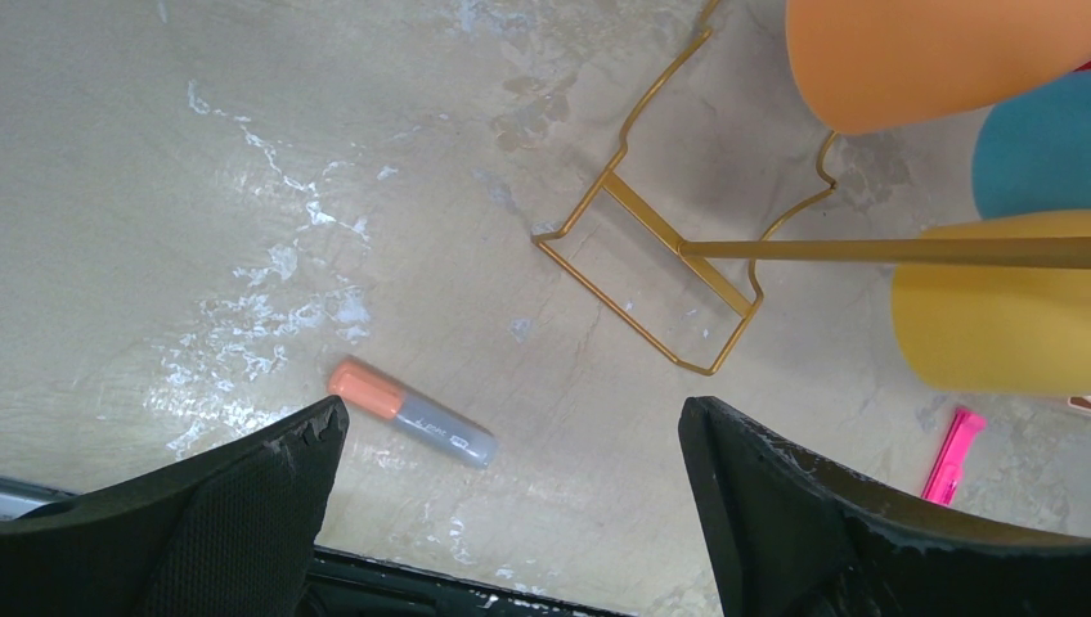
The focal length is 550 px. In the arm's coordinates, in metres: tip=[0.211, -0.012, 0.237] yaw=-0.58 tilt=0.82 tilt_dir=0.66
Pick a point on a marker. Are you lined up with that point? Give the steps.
Marker: pixel (376, 392)
Where the gripper would land if lowered straight down: (425, 329)
Offset right in the picture ≈ -0.032 m
Offset up in the picture ≈ -0.037 m
Picture right, in the arm's axes = (cos(yaw), sin(yaw)) = (cos(-0.58), sin(-0.58)) = (0.836, -0.548)
Picture up, in the arm's axes = (-sin(yaw), cos(yaw)) = (0.548, 0.836)
Move = offset right × picture right + offset up × picture up = -0.032 × (0.836, -0.548) + (-0.037) × (0.548, 0.836) = (-0.047, -0.013) m
New position = tip + move = (0.211, -0.012) + (-0.047, -0.013) = (0.164, -0.025) m
Distance to move = √((-0.047)² + (-0.013)²) = 0.049 m
Lined up (within 0.02 m)? 0.049 ≥ 0.02, so no
